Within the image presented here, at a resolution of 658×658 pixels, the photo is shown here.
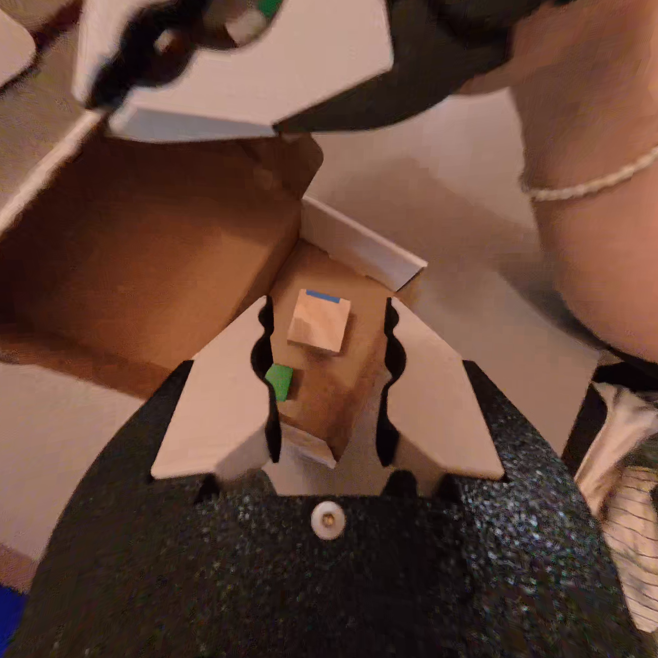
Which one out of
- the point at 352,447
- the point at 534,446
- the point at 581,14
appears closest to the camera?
the point at 534,446

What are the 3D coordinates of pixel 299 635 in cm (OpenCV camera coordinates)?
(-0.4, 4.2, 3.8)

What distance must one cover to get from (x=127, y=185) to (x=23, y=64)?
25.1 centimetres

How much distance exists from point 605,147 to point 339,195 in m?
0.18

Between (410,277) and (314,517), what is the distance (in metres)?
0.20

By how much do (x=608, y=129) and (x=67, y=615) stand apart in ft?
0.78

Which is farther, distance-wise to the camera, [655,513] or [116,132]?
[655,513]

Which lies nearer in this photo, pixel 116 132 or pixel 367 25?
pixel 367 25

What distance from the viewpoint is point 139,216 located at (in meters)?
0.14

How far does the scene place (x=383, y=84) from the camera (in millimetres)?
84

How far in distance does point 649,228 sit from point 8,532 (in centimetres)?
44.4

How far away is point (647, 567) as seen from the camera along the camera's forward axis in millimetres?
234

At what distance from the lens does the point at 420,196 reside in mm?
275

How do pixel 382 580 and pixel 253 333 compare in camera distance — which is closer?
pixel 382 580

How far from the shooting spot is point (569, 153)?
14.7 cm

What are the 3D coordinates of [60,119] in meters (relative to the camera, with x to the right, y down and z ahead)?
(-0.229, -0.179, 0.240)

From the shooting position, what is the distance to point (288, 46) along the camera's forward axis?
0.262 feet

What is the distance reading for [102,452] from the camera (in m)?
0.07

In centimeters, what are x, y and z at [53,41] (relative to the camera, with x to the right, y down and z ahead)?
(-24.6, -25.7, 25.1)

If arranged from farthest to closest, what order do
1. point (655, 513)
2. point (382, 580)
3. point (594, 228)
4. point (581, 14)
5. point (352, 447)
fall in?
point (655, 513), point (352, 447), point (594, 228), point (581, 14), point (382, 580)

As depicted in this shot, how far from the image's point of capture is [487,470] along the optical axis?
6.2 cm

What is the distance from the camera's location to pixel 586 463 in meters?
0.30

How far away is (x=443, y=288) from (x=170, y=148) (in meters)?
0.23
